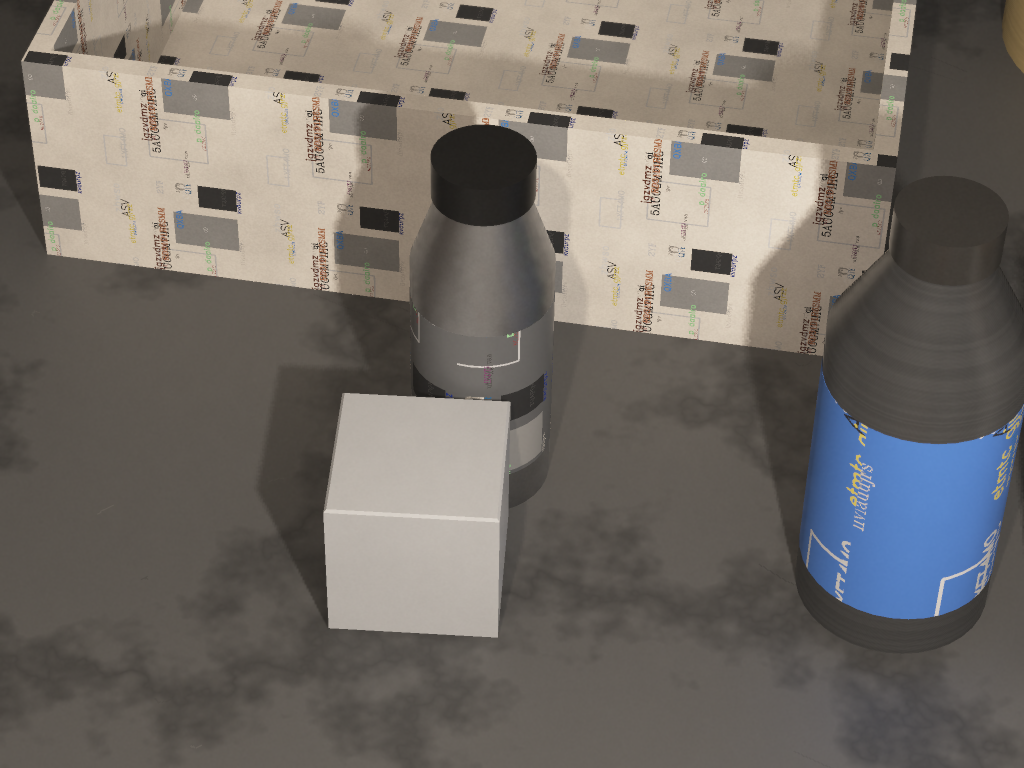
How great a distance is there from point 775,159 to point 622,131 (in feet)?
0.158

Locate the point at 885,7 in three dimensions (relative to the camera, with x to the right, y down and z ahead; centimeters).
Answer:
(14.2, -14.3, 100.8)

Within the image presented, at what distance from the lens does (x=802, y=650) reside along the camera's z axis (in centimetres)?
77.2

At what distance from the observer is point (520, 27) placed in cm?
99.5

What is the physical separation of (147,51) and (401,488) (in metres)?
0.278

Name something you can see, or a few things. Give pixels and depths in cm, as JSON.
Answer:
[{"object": "block", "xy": [417, 515], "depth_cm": 74.1}]

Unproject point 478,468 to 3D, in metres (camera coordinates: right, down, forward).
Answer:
(-0.010, 0.024, 0.755)

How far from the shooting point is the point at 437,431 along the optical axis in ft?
2.513

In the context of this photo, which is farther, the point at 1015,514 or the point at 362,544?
the point at 1015,514

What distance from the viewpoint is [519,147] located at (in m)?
0.748

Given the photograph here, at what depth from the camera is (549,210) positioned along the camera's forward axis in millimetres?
846

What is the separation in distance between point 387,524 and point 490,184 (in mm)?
99

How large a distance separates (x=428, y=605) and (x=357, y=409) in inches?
2.39

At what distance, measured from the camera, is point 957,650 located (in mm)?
773

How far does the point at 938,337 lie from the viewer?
2.298 ft

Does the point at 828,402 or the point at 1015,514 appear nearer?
the point at 828,402

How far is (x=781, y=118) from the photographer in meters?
0.956

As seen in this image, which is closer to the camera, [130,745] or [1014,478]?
[130,745]
